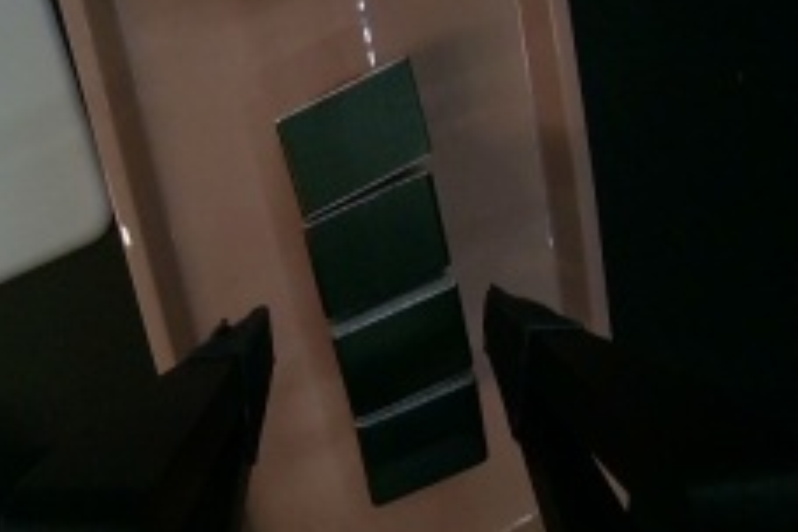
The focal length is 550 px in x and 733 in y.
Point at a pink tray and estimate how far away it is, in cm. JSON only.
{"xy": [183, 236], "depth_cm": 18.4}
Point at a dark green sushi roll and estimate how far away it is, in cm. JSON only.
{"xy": [379, 236], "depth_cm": 15.0}
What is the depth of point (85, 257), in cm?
18.0
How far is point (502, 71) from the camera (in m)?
0.192
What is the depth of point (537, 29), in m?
0.188
